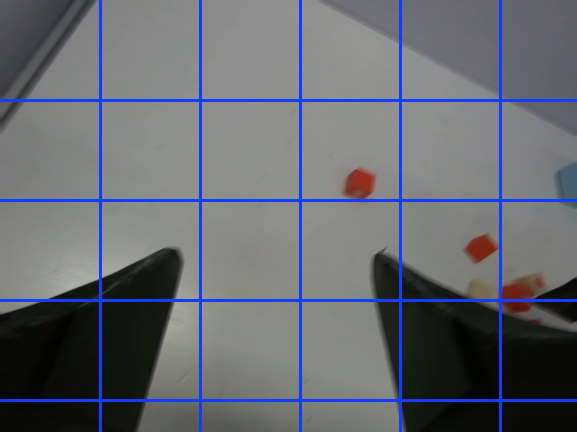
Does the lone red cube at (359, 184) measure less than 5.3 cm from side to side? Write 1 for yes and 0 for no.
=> 1
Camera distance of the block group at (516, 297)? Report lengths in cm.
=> 50.9 cm
